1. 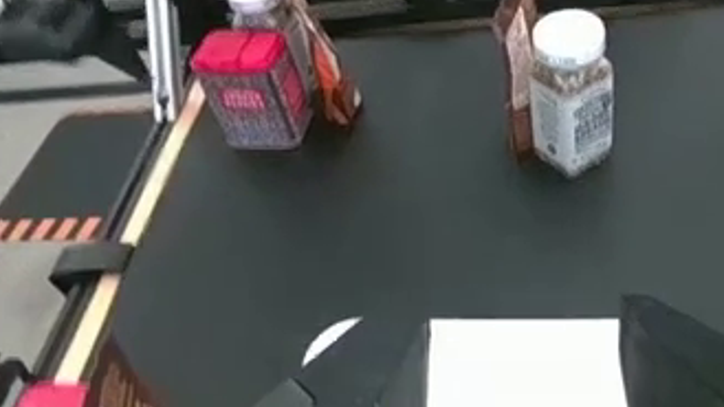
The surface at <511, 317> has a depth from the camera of 42.8 centimeters.
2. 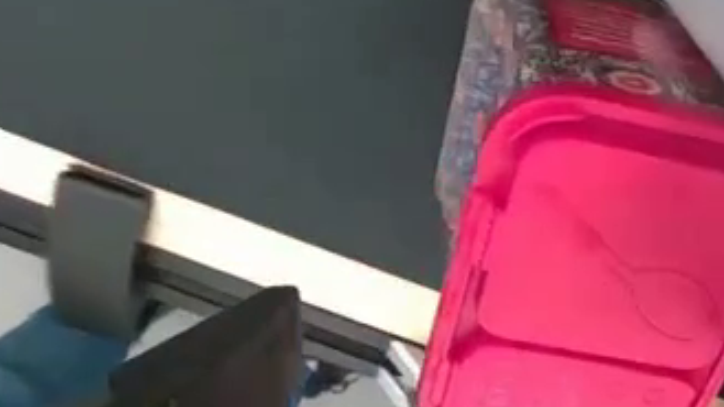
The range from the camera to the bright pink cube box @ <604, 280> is 9.8 centimeters.
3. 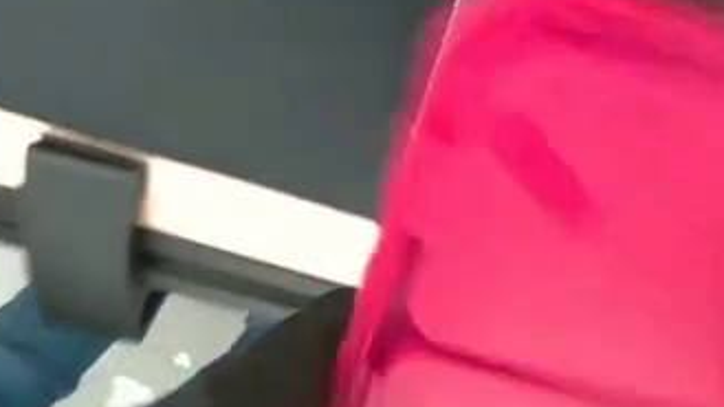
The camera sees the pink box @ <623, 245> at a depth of 6.5 centimeters.
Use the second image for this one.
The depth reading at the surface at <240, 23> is 18.0 centimeters.
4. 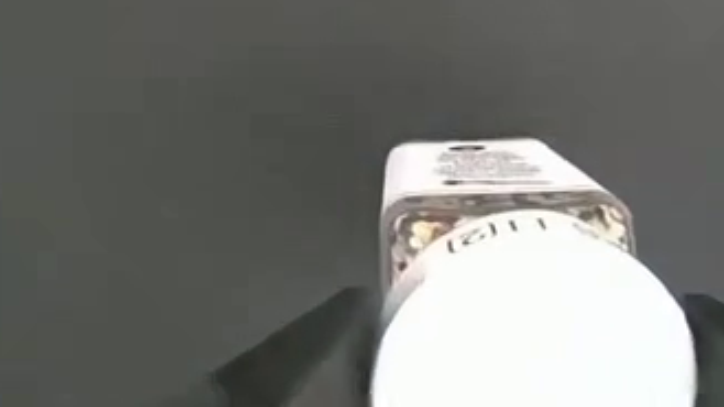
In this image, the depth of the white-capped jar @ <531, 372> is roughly 9.0 centimeters.
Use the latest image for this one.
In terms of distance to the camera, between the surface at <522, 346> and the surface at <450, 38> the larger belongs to the surface at <450, 38>.
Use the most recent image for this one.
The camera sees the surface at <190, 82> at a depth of 19.3 centimeters.
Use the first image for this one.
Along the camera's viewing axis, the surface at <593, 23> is 43.2 centimeters out.
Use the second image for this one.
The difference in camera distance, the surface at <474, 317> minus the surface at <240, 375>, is 2.1 centimeters.
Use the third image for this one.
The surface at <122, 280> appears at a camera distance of 18.5 centimeters.
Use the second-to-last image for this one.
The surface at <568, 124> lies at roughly 6.0 centimeters from the camera.
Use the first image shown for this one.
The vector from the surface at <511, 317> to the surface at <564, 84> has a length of 14.9 centimeters.
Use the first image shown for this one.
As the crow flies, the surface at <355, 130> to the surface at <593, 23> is 21.8 centimeters.
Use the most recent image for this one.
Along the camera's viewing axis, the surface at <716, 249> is 19.5 centimeters out.
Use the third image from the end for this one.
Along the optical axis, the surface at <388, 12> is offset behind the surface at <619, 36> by 5.1 centimeters.
